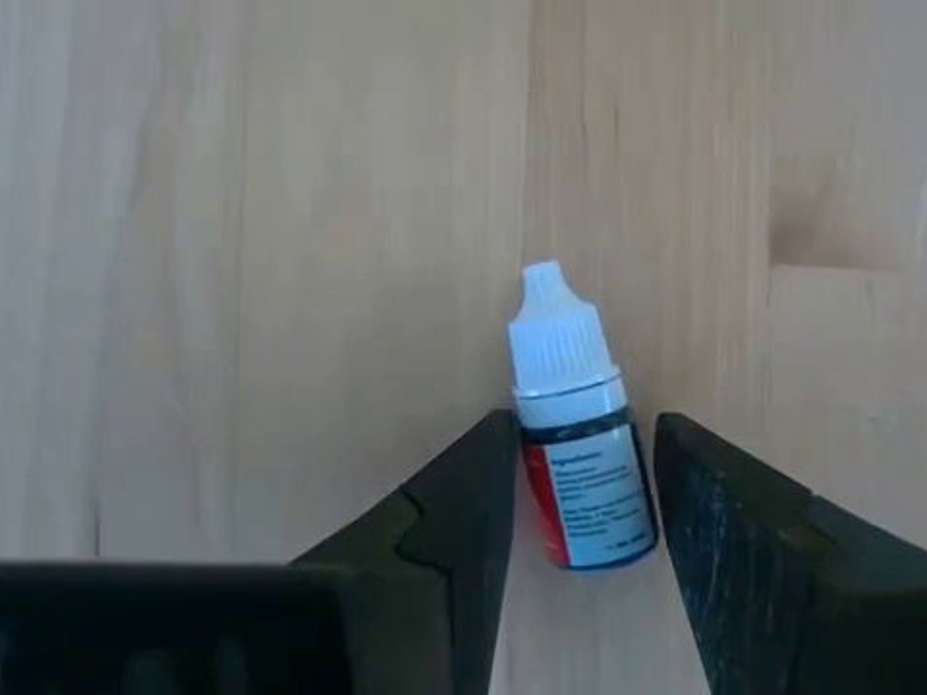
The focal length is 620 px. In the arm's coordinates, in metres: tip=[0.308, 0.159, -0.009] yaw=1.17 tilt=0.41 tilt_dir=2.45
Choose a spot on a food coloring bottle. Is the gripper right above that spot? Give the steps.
Food coloring bottle: pixel (576, 464)
Where the gripper would land: (585, 450)
Error right in the picture ~ -0.004 m
Error up in the picture ~ 0.000 m
Picture right, in the arm's axes = (cos(yaw), sin(yaw)) = (cos(1.17), sin(1.17)) = (0.390, 0.921)
Picture up, in the arm's axes = (-sin(yaw), cos(yaw)) = (-0.921, 0.390)
Move = error right * picture right + error up * picture up = -0.004 * (0.390, 0.921) + 0.000 * (-0.921, 0.390) = (-0.002, -0.004) m
Target = tip + move = (0.308, 0.159) + (-0.002, -0.004) = (0.306, 0.155) m
Length of the move = sqrt((-0.002)**2 + (-0.004)**2) = 0.004 m
Lined up (within 0.02 m)? 0.004 < 0.02, so yes
